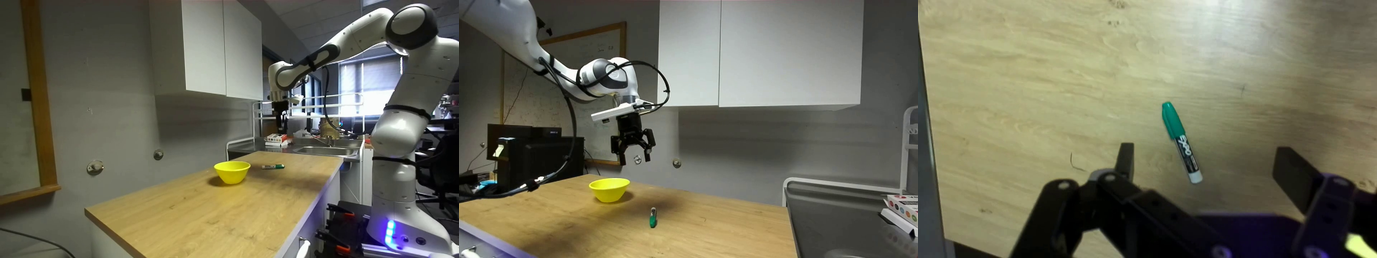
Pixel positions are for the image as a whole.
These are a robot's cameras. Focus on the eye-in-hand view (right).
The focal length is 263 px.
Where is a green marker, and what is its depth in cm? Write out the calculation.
Position in the image: (1187, 152)
Edges: (1164, 102), (1197, 183)
Apparent size = sqrt((1197 - 1164)^2 + (183 - 102)^2) = 87 px
True size: about 12.9 cm
Distance from the camera = focal length * true size / apparent size = 263 * 12.9 / 87 = 39.0 cm
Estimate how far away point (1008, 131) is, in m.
0.458
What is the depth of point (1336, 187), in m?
0.111
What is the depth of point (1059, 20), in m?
0.377
